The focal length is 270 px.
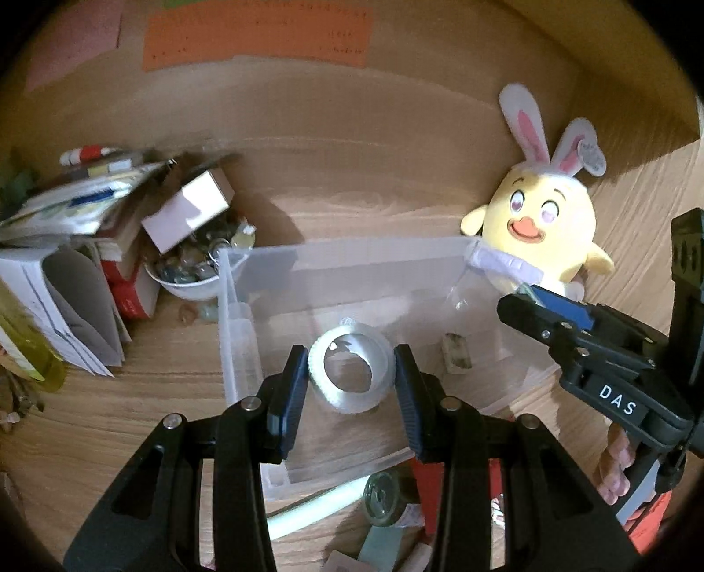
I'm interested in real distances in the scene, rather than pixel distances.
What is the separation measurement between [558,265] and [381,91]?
0.260 meters

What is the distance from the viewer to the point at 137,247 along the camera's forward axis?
176mm

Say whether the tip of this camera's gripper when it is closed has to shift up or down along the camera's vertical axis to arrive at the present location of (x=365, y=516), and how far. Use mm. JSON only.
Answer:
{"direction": "down", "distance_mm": 123}

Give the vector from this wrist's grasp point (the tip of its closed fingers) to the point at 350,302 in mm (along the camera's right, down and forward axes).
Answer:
(-1, -17, 139)

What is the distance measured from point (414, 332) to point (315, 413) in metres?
0.125

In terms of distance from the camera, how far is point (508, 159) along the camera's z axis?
301mm

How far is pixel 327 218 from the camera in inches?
12.03

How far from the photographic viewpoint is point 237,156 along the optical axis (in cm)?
22.3

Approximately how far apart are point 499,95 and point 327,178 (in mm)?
236

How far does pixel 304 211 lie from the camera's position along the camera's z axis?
0.291m

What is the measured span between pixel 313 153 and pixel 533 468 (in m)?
0.281

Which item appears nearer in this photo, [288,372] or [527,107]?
[288,372]

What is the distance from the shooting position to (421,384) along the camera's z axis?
86 millimetres

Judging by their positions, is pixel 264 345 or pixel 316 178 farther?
pixel 316 178

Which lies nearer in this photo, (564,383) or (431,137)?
(564,383)

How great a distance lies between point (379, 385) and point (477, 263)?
0.226 metres

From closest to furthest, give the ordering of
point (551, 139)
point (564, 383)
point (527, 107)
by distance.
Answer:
point (564, 383)
point (527, 107)
point (551, 139)

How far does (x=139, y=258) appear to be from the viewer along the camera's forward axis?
18.0 cm

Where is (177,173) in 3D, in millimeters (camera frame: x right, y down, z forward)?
(-131, -84, 160)

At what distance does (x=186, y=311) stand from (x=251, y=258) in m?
0.101

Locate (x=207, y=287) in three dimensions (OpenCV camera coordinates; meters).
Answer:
(-0.115, 0.002, 0.194)

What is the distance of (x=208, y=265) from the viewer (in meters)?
0.193

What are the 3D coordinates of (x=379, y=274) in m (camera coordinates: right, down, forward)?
(0.027, -0.010, 0.254)

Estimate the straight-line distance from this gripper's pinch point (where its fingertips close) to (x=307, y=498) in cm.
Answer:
11.0

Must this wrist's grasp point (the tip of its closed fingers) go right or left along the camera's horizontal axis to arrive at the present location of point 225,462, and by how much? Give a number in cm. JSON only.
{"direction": "left", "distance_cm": 3.0}

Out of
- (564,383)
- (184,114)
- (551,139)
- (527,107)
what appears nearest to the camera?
(564,383)

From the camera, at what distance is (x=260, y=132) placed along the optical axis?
215 millimetres
